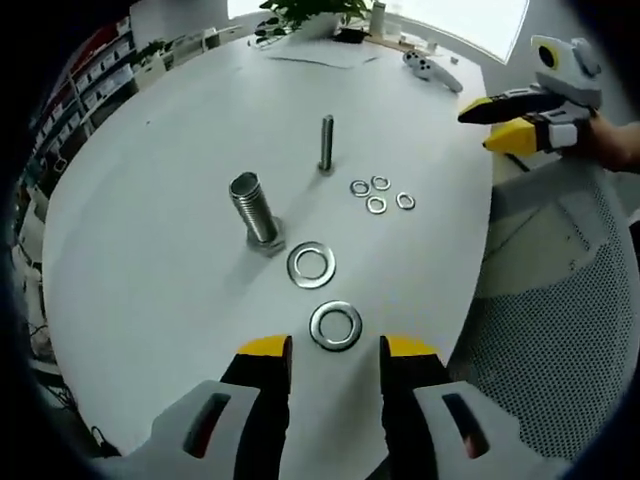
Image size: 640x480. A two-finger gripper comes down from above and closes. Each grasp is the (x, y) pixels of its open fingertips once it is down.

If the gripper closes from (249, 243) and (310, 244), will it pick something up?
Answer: No

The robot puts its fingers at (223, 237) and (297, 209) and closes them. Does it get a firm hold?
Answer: Yes

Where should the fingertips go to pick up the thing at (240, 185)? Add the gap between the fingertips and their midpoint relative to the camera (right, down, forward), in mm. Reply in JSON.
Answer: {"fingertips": [[224, 242], [281, 185]], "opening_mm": 55, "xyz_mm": [-52, -20, 131]}

